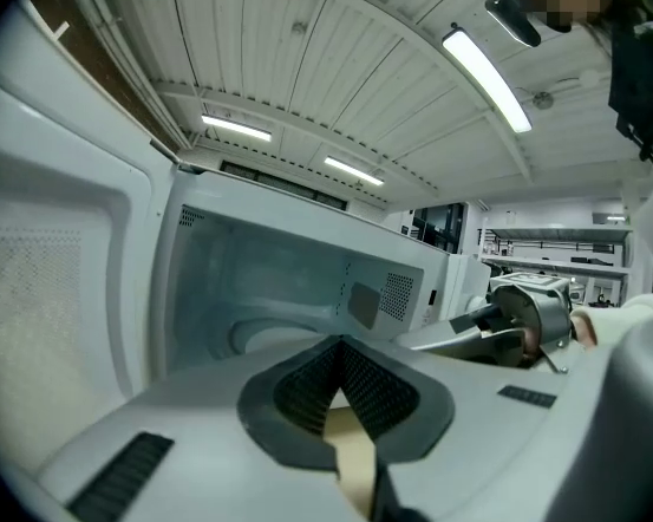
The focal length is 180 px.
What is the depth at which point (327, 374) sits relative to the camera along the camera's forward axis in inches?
3.65

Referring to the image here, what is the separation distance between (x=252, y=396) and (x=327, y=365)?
49 mm

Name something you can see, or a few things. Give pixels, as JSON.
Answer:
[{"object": "open door", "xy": [33, 260]}]

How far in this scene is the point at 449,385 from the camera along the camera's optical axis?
5.0 cm

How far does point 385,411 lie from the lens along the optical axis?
0.066 meters

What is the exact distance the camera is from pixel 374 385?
0.243 feet

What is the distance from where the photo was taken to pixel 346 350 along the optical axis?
0.097 m

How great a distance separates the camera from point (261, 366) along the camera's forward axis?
71 millimetres

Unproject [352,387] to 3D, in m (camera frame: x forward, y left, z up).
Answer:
(0.092, -0.014, -0.075)

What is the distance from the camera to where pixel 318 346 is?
93 millimetres

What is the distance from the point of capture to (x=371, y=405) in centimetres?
7.5

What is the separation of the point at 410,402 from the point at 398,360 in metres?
0.021

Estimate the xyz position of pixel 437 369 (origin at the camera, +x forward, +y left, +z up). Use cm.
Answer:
(6.2, -4.7, -4.7)
